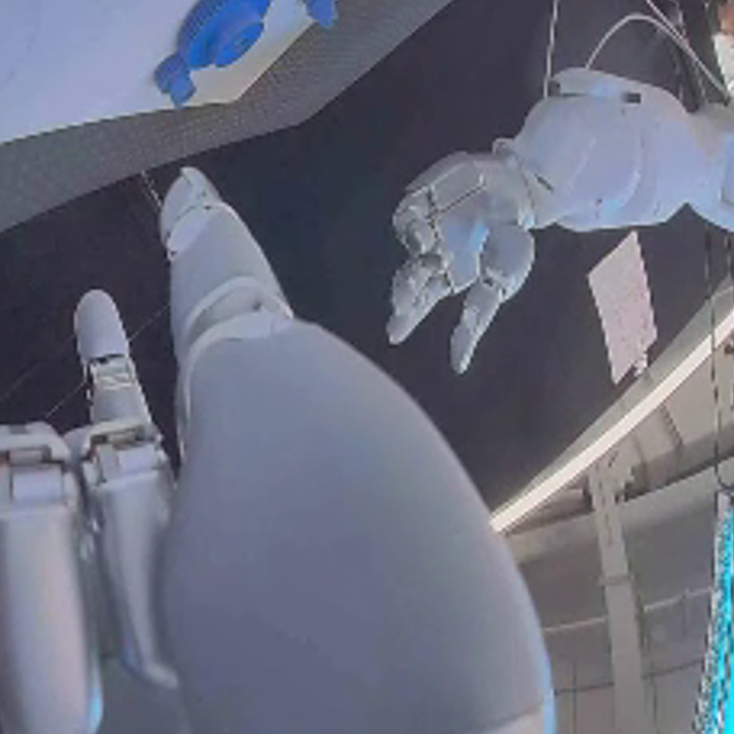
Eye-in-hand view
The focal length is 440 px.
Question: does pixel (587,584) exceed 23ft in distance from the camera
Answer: Nope.

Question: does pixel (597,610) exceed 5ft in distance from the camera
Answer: Yep.

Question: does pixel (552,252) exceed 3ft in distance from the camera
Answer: Yep.

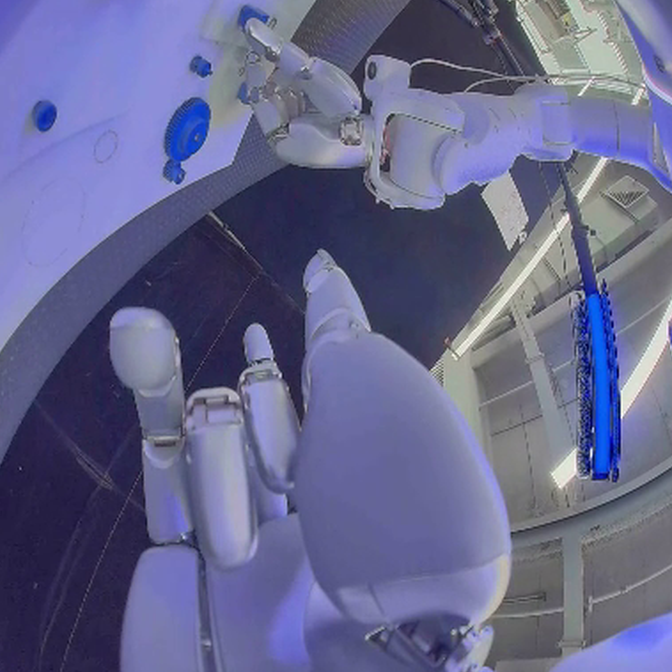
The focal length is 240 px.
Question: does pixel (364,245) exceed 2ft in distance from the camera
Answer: Yep.

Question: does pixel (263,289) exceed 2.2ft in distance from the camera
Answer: Yep.

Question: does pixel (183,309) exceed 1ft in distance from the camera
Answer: Yep.

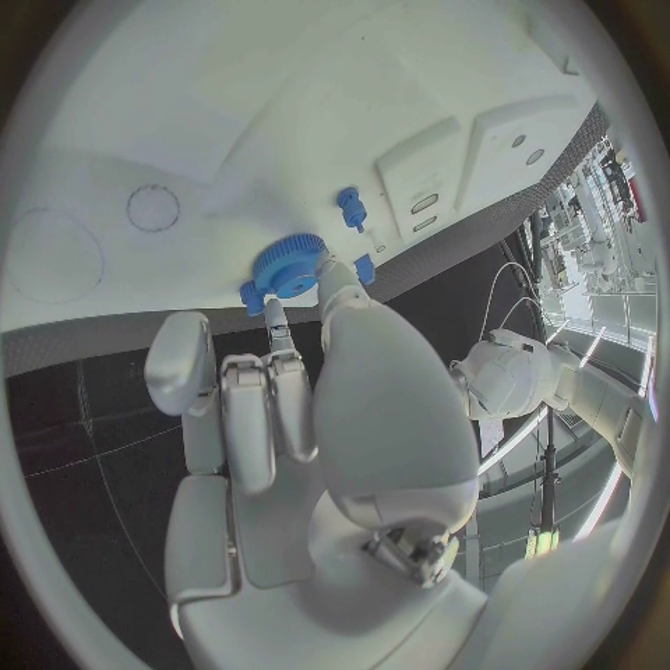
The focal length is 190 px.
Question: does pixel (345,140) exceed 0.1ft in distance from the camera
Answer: Yep.

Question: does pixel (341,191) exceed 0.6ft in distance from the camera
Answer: Nope.

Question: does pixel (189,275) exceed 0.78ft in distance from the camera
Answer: Nope.

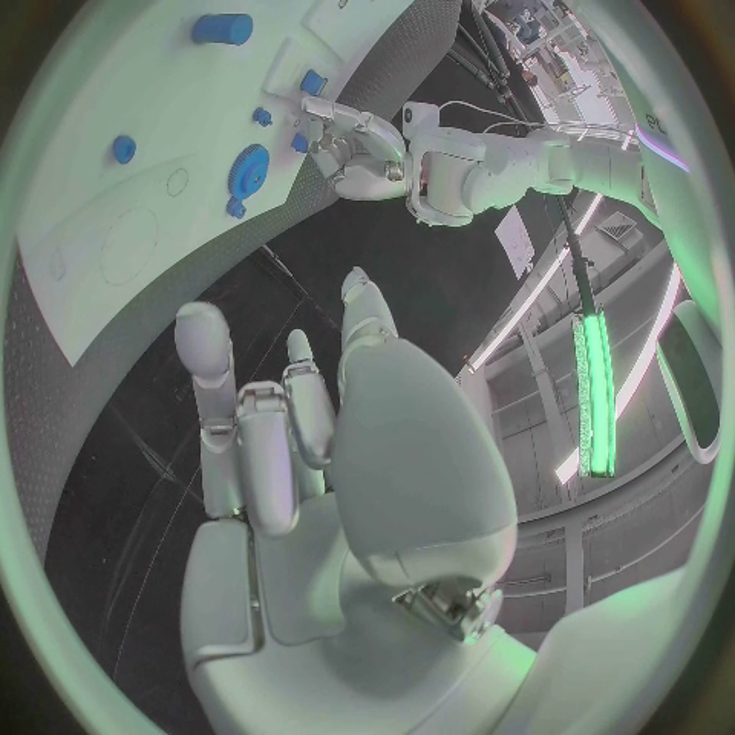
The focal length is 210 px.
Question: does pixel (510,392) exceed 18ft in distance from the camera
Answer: Nope.

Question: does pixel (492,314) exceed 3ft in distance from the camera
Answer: Yep.

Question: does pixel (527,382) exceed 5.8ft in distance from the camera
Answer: Yep.

